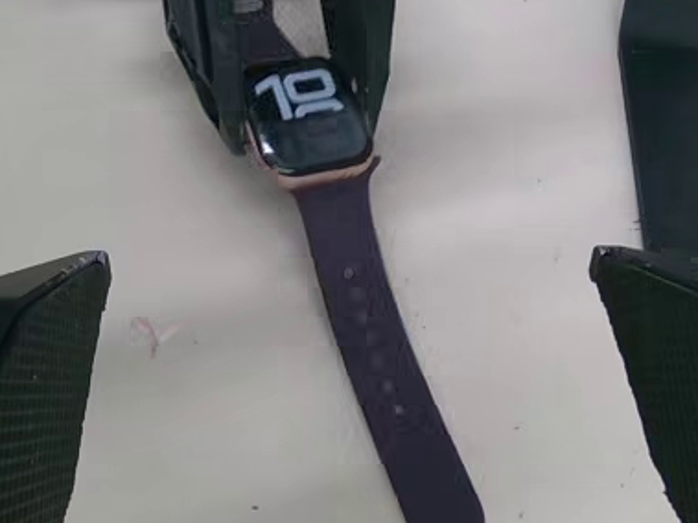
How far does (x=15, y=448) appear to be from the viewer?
0.221 feet

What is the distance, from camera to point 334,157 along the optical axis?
0.627ft

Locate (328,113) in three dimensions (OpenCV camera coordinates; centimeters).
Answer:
(-0.5, -4.0, 19.2)

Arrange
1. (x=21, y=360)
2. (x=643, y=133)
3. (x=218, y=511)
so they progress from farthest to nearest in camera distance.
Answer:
(x=643, y=133)
(x=218, y=511)
(x=21, y=360)

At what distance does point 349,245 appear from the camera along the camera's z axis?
0.213 meters

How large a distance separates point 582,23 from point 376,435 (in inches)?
7.31

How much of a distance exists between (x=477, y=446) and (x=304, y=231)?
78 mm

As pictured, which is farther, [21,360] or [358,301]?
[358,301]

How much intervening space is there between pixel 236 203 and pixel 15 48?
101 mm

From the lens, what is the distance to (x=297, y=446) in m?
0.193

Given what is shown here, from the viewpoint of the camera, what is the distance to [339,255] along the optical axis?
212mm

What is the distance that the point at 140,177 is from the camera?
0.219m

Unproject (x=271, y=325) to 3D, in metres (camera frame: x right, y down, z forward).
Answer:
(-0.022, 0.018, 0.206)

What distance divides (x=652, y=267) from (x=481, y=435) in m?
0.118

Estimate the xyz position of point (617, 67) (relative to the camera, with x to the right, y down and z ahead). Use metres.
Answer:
(0.102, -0.074, 0.275)

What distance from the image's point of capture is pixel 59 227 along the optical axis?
20.8 cm

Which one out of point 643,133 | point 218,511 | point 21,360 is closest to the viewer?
point 21,360

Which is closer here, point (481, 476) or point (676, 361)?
point (676, 361)

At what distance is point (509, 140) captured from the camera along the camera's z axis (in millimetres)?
250

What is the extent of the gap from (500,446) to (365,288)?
55mm

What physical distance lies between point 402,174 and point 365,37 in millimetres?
50

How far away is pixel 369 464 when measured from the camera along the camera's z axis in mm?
195

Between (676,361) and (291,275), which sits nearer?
(676,361)
